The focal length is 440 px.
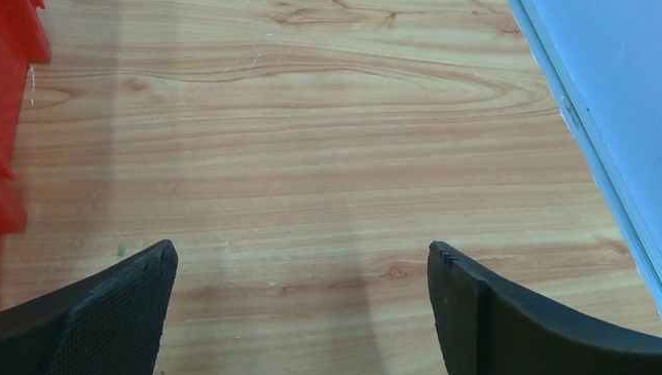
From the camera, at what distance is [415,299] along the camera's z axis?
0.682 feet

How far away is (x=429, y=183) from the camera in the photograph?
0.791ft

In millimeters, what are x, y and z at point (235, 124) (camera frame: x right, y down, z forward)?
(-49, -32, 227)

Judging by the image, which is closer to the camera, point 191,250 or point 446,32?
point 191,250

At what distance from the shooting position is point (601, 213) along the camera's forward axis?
0.263 m

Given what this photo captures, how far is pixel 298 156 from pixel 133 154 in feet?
0.261

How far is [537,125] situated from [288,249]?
183mm

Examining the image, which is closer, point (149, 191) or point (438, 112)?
point (149, 191)

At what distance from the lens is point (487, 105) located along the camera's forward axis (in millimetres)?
281

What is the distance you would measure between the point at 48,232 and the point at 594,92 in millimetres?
395

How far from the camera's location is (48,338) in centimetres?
7.6

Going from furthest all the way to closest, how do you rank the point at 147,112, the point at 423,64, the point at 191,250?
the point at 423,64 → the point at 147,112 → the point at 191,250

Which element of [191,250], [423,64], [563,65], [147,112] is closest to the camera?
[191,250]

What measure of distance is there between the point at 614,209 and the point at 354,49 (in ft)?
0.695

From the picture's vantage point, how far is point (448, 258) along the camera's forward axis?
0.126m

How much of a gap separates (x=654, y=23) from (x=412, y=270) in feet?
0.885

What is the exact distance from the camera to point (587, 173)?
0.904ft

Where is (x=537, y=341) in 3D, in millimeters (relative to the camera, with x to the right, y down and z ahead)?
(35, 26, 75)

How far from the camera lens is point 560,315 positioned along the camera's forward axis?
86 mm

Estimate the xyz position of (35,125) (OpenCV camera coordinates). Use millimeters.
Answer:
(-136, -28, 199)

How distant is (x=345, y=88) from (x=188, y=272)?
136 mm

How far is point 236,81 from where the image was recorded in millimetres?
240

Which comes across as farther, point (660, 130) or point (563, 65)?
point (563, 65)
